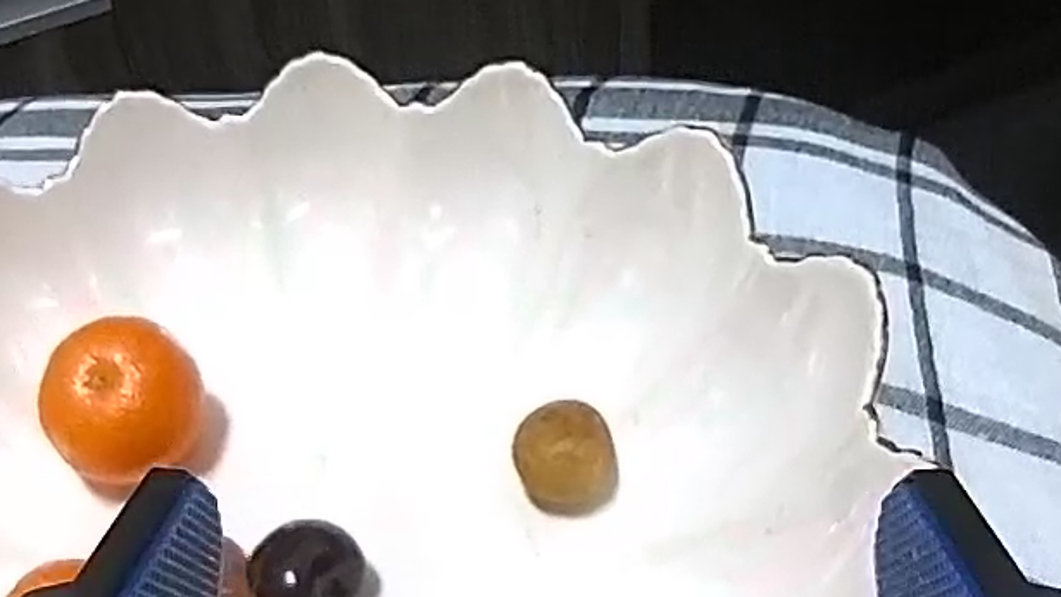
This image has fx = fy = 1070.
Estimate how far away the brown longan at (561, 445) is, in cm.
27.4
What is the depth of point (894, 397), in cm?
29.1
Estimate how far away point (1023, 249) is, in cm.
34.2
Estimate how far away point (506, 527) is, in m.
0.263
